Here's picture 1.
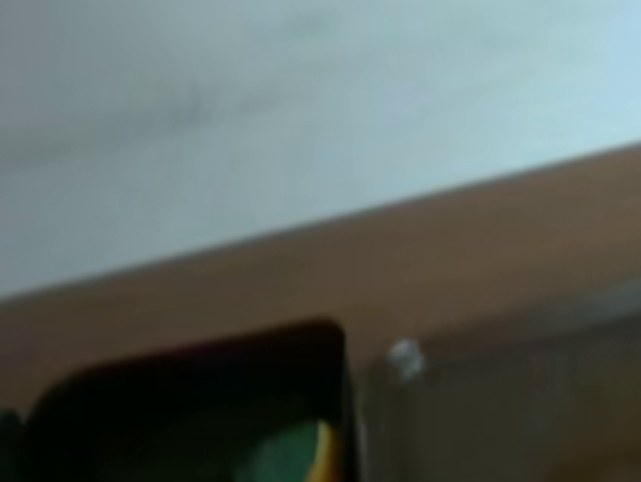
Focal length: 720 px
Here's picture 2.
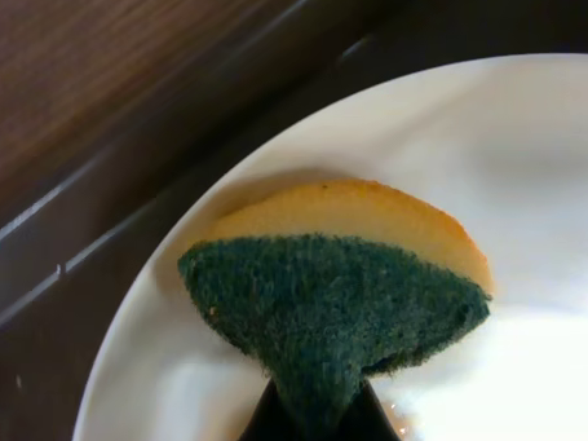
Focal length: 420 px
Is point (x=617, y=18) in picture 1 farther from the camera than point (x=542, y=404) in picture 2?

Yes

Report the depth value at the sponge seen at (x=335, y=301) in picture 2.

About 7.1 centimetres

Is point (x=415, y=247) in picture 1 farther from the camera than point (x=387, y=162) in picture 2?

Yes

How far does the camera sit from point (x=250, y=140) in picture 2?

About 10.3 centimetres

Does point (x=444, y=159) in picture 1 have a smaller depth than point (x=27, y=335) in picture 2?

No

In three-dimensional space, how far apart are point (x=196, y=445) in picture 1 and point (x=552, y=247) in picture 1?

About 27.0 centimetres

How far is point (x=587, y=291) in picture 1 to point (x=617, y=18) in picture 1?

About 25.1 centimetres

